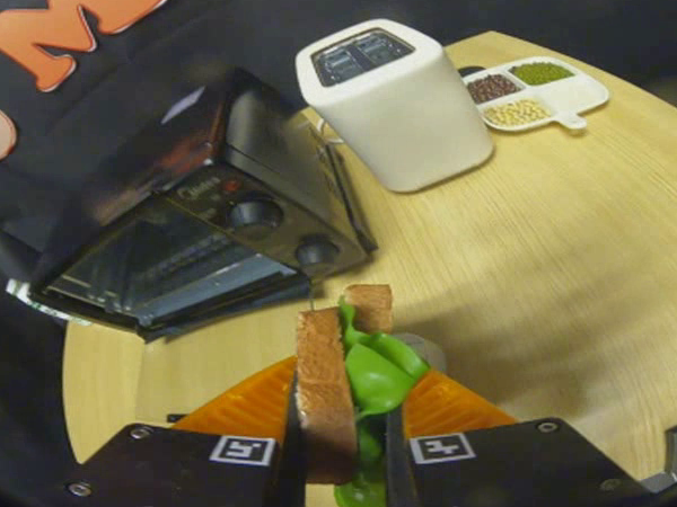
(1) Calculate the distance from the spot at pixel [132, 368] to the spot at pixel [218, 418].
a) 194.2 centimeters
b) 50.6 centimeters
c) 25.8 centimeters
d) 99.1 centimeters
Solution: b) 50.6 centimeters
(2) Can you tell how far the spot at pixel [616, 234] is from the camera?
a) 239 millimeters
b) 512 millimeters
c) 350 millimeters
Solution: a) 239 millimeters
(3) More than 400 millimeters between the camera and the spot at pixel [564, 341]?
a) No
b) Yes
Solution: a) No
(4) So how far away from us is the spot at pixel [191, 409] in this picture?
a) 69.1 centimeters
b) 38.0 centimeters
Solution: b) 38.0 centimeters
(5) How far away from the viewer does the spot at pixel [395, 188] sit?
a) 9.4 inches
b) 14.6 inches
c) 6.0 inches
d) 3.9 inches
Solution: b) 14.6 inches
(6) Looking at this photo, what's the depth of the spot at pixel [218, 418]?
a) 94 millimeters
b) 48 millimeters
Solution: a) 94 millimeters
